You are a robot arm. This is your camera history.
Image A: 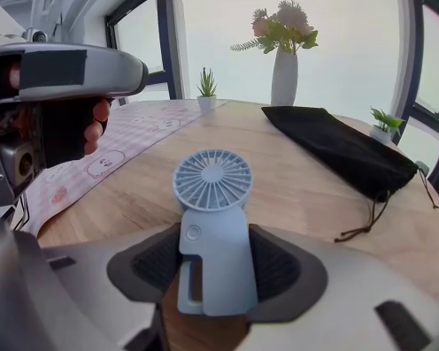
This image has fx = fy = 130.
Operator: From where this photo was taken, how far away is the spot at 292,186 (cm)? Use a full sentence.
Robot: The estimated depth of the spot at 292,186 from the camera is 15.5 centimetres.
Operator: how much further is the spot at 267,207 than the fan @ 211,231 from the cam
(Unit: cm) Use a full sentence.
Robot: From the camera, the spot at 267,207 is more distant than the fan @ 211,231 by 4.7 centimetres.
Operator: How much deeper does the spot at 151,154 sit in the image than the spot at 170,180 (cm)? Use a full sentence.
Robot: The range offset of the spot at 151,154 beyond the spot at 170,180 is 4.9 centimetres.
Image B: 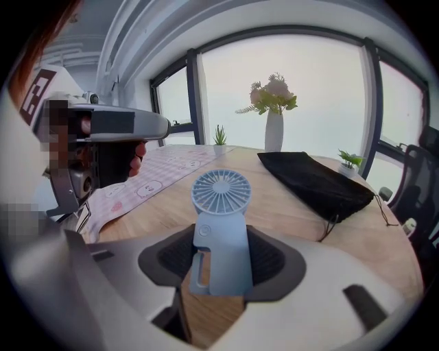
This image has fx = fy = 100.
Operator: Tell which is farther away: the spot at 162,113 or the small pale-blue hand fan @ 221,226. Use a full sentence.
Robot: Between the small pale-blue hand fan @ 221,226 and the spot at 162,113, the one that lies farther from the camera is the spot at 162,113.
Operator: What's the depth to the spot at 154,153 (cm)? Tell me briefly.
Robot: The depth of the spot at 154,153 is 67.7 centimetres.
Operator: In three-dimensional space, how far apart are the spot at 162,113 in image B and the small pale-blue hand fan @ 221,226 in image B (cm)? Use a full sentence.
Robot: distance from the spot at 162,113 in image B to the small pale-blue hand fan @ 221,226 in image B is roughly 192.7 centimetres
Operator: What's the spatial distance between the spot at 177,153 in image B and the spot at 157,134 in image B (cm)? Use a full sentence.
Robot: Measured point to point, the spot at 177,153 in image B and the spot at 157,134 in image B are 56.8 centimetres apart.
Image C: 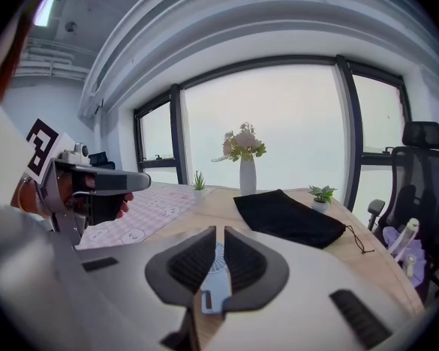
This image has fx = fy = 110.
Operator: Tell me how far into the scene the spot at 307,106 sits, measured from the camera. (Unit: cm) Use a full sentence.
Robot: Seen from the camera, the spot at 307,106 lies at a depth of 70.5 centimetres.
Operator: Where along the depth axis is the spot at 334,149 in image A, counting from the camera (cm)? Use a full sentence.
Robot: The spot at 334,149 in image A lies at roughly 19.8 centimetres from the camera.
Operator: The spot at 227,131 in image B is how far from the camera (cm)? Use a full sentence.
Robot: The camera is separated from the spot at 227,131 in image B by 106.0 centimetres.
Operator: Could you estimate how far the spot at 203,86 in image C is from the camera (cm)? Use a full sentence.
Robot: Along the camera's viewing axis, the spot at 203,86 in image C is 102.1 centimetres out.
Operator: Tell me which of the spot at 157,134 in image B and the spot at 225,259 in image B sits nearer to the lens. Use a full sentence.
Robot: Of the spot at 157,134 in image B and the spot at 225,259 in image B, nearest the camera position is the spot at 225,259 in image B.
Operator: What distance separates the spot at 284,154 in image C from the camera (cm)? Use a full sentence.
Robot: The range from the camera to the spot at 284,154 in image C is 87.7 centimetres.
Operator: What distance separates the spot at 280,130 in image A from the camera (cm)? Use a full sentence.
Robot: Measured from the camera, the spot at 280,130 in image A is 27.9 centimetres away.
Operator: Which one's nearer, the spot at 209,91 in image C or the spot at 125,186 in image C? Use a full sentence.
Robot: Measured from the camera, the closer of the spot at 209,91 in image C and the spot at 125,186 in image C is the spot at 125,186 in image C.
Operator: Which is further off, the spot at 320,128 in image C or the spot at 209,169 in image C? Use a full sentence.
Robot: Seen from the camera, of the spot at 320,128 in image C and the spot at 209,169 in image C the further one is the spot at 209,169 in image C.
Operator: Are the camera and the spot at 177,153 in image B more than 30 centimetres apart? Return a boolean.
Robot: True
